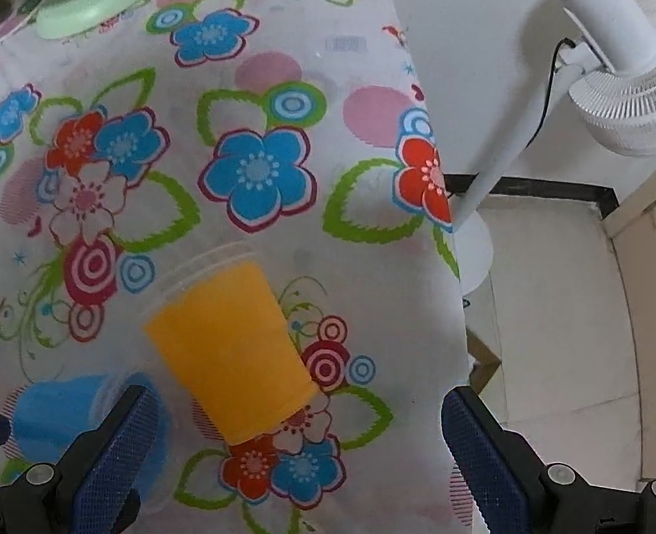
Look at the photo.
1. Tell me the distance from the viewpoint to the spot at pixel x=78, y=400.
Approx. 6 inches
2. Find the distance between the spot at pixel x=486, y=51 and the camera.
Approx. 24 inches
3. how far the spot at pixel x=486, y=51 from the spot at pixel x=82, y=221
Approx. 27 inches
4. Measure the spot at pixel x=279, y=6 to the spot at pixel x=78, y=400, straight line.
Approx. 15 inches
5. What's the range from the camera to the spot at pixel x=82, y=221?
Approx. 10 inches
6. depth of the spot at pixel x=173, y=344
Approx. 7 inches
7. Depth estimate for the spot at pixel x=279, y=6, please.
Approx. 13 inches
